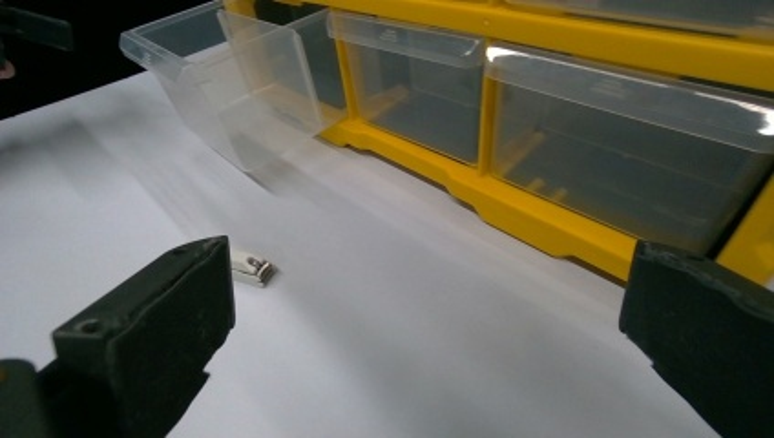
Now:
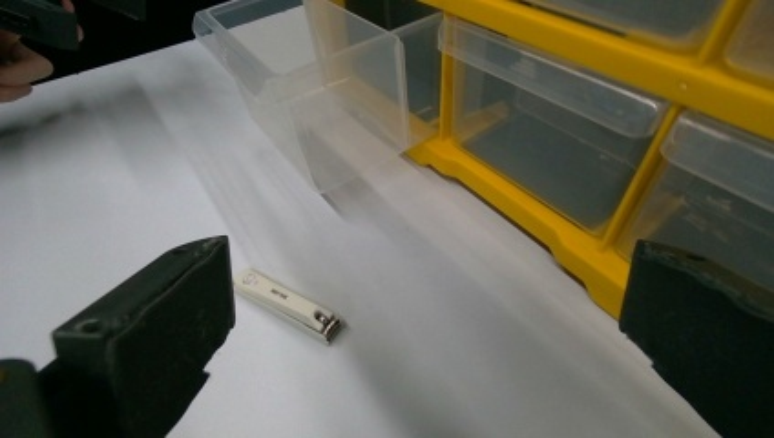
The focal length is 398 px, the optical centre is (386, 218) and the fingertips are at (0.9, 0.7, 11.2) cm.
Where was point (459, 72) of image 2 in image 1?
[352, 57]
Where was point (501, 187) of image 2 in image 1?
[402, 146]
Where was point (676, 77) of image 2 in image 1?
[481, 17]
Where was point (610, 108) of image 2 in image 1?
[449, 50]
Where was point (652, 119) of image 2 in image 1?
[476, 51]
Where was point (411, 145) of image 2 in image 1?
[325, 127]
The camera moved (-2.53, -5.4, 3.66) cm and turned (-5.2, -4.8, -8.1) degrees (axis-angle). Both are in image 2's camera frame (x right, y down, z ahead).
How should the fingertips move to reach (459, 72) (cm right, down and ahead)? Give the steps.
In image 1: (352, 57)
Lens distortion: small
Corrected for the turn = (352, 57) rotated by (5.2, 4.8, 8.1) degrees = (411, 13)
Disparity in y = 13 - 72 = -59 px
Pixels from centre = 13 - 218 = -205 px
Depth = (focal length * move down - pixels from centre * move ahead) / disparity = (398 * (-5.4) - (-205) * 3.66) / (-59) = (-2149.2 - (-750.3)) / (-59) = -1398.9 / (-59) = 23.7 cm
Right of the camera = (x - centre x) * depth / focal length = (459 - 386) * 23.7 / 398 = 4.3 cm
Down from the camera = (y - centre y) * depth / focal length = (72 - 218) * 23.7 / 398 = -8.7 cm
From the fingertips = (right, down, depth) - fingertips = (4.3, -8.7, 23.7) - (0.9, 0.7, 11.2) = (3.4, -9.4, 12.5) cm
Between the fingers? no
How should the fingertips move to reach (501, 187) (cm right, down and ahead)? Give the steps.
In image 1: (402, 146)
Lens distortion: small
Corrected for the turn = (402, 146) rotated by (5.2, 4.8, 8.1) degrees = (449, 113)
Disparity in y = 113 - 187 = -74 px
Pixels from centre = 113 - 218 = -105 px
Depth = (focal length * move down - pixels from centre * move ahead) / disparity = (398 * (-5.4) - (-105) * 3.66) / (-74) = (-2149.2 - (-384.3)) / (-74) = -1764.9 / (-74) = 23.9 cm
Right of the camera = (x - centre x) * depth / focal length = (501 - 386) * 23.9 / 398 = 6.9 cm
Down from the camera = (y - centre y) * depth / focal length = (187 - 218) * 23.9 / 398 = -1.9 cm
From the fingertips = (right, down, depth) - fingertips = (6.9, -1.9, 23.9) - (0.9, 0.7, 11.2) = (6.0, -2.6, 12.7) cm
Between the fingers? no
